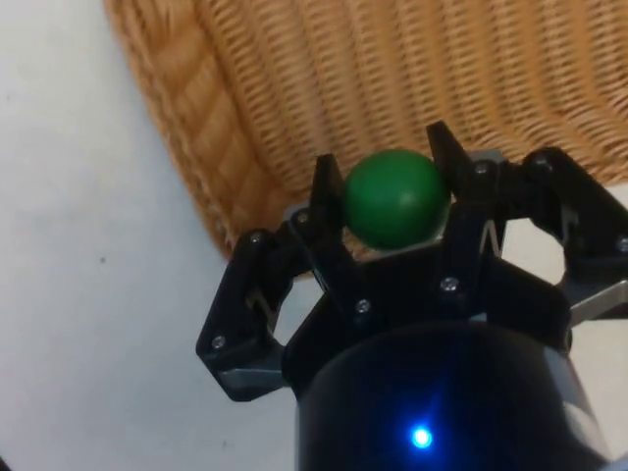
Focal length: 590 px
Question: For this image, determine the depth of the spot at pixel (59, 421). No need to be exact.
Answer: 19 inches.

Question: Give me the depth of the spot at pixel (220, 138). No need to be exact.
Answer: 13 inches.

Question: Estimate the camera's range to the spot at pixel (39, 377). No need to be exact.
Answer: 18 inches.

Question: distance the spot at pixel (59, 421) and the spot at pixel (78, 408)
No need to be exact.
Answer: 1 inch.

